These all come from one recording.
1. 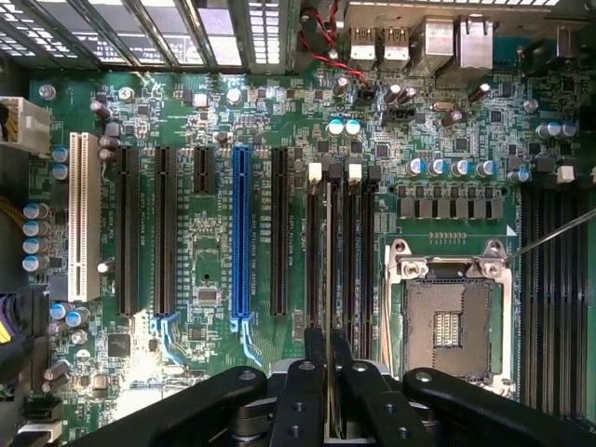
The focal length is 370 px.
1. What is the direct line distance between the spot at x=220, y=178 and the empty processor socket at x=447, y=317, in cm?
~15.0 centimetres.
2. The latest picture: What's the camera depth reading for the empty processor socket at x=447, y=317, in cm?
~20.7 centimetres.
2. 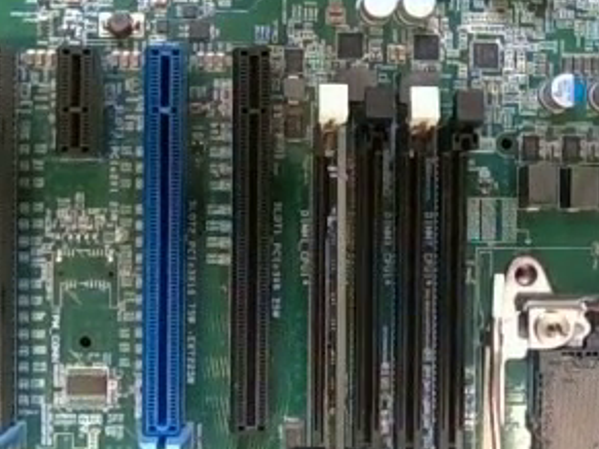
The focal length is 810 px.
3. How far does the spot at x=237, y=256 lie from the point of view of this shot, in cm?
~19.3 centimetres.
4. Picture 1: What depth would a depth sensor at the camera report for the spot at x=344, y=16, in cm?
~17.8 centimetres.
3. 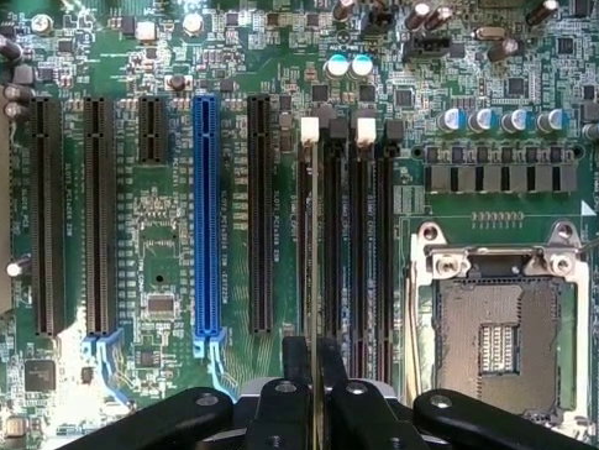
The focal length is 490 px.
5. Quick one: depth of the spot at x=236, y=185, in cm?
~19.0 centimetres.
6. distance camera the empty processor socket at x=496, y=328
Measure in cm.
~20.1 centimetres.
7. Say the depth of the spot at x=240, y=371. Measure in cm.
~19.5 centimetres.
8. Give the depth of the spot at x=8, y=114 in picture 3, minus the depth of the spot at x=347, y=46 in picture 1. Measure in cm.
-2.8 centimetres.
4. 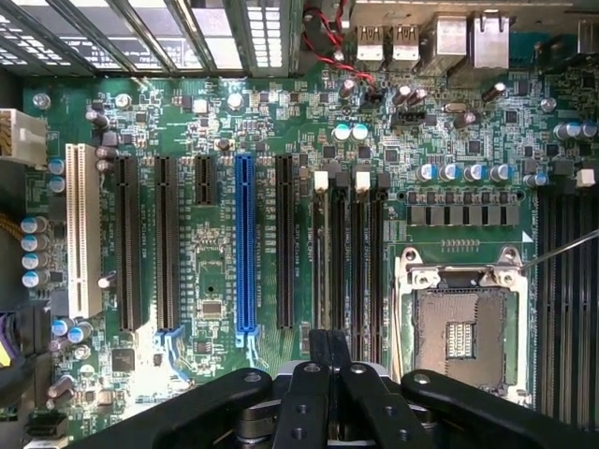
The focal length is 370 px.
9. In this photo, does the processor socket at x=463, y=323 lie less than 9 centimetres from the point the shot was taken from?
No.
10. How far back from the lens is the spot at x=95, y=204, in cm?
~18.7 centimetres.
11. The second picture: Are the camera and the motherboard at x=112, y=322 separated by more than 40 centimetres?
No.
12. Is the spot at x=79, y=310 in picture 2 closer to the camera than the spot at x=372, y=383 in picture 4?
No.
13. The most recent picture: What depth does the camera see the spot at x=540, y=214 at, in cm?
~20.1 centimetres.
